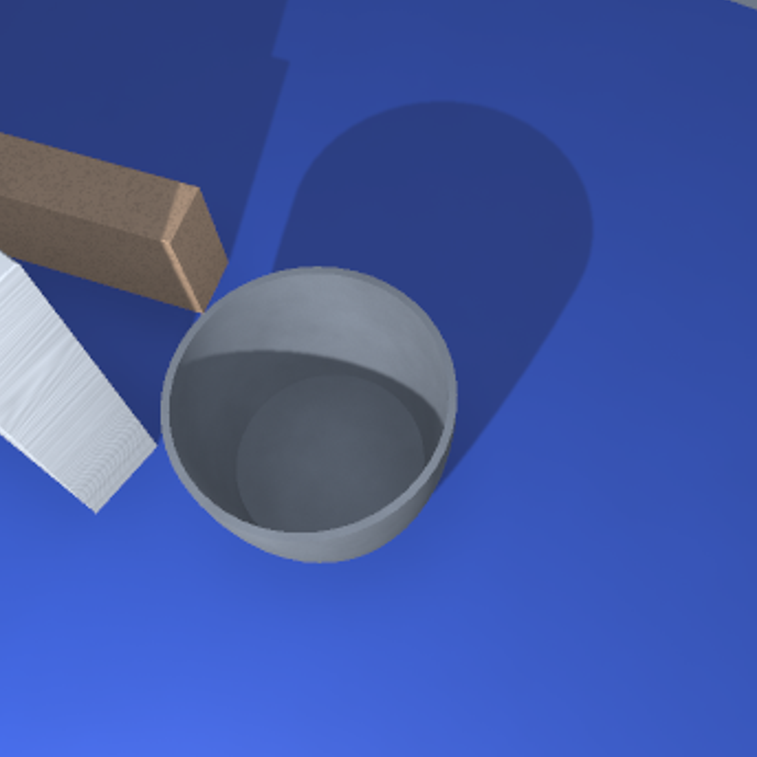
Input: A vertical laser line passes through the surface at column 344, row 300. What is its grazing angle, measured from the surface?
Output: 4°
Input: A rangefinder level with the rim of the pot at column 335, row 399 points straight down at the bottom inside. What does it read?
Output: 0.094 m
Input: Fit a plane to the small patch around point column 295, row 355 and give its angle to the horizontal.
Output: 77°
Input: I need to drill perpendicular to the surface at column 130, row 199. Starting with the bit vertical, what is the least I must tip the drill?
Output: 0°
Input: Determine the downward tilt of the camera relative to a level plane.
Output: 66°
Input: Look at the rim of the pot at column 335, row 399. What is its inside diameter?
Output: 0.132 m
